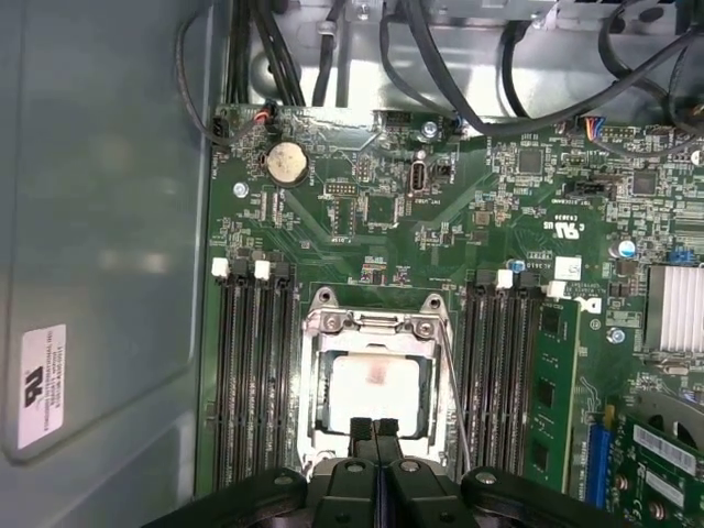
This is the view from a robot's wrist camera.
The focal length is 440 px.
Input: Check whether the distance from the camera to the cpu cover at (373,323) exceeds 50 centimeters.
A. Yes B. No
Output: B
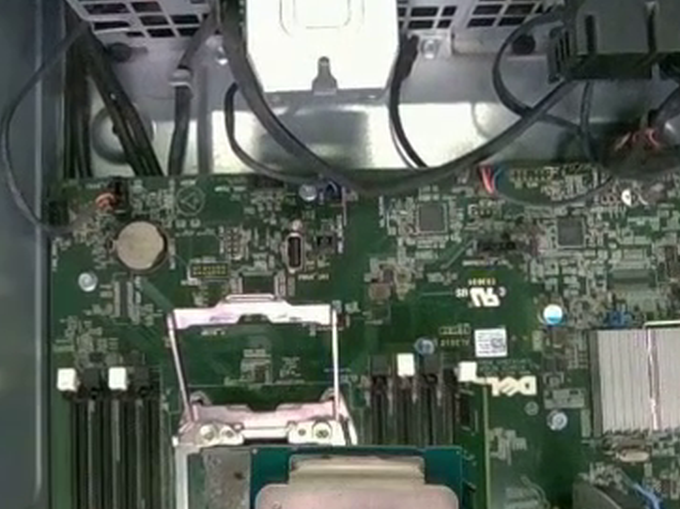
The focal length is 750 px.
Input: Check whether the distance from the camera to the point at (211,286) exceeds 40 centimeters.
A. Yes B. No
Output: B
